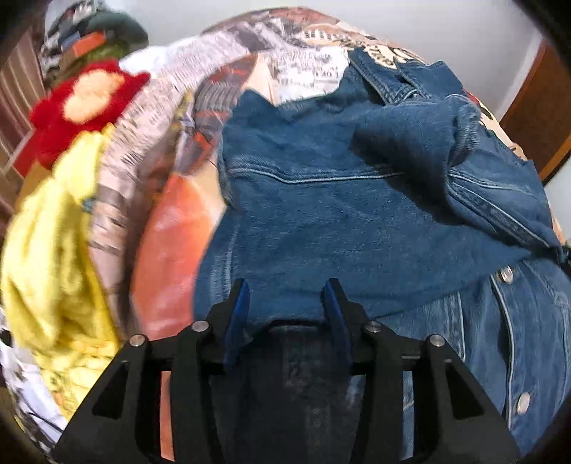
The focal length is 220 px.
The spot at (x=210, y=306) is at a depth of 12.2 centimetres.
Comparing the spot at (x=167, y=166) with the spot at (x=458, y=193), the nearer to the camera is the spot at (x=458, y=193).
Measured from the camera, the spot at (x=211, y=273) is 13.5 centimetres away.
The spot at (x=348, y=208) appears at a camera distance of 15.2 centimetres.
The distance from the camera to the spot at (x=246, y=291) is 11.0 centimetres.
